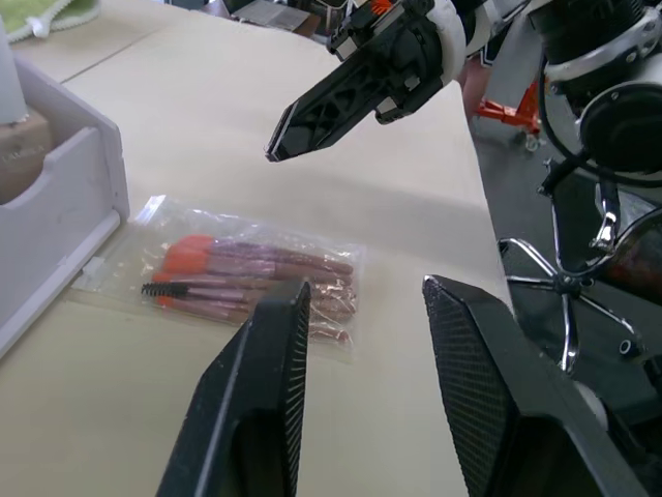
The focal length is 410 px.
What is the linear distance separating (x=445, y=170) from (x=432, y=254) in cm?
12.4

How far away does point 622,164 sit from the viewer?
26.9cm

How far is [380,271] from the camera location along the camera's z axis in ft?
0.850

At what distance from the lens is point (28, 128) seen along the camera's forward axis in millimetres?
180

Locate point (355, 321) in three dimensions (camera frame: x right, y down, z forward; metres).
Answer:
(0.015, 0.042, 0.227)

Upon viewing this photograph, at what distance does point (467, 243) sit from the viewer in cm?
30.1

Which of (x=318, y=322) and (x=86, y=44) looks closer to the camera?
(x=318, y=322)

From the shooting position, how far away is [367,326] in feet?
0.742

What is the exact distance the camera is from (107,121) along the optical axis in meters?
0.201

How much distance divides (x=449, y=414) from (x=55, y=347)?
0.181 m

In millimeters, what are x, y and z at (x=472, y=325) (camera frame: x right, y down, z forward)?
(25, 14, 70)

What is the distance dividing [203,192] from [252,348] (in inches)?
9.15

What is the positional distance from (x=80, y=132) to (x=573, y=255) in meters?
1.046

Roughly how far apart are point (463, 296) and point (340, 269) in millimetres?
172

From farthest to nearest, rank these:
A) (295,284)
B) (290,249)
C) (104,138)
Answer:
(290,249)
(104,138)
(295,284)

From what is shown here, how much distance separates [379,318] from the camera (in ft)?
0.759

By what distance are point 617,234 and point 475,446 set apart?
96.9 cm

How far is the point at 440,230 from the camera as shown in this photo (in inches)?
12.06

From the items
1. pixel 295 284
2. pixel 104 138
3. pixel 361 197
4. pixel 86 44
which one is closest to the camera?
pixel 295 284

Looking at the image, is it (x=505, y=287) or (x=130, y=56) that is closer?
(x=505, y=287)

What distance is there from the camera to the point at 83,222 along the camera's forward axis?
0.205 m

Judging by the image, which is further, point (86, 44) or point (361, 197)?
point (86, 44)

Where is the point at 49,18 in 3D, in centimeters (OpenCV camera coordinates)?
(-27.5, -22.4, 39.6)
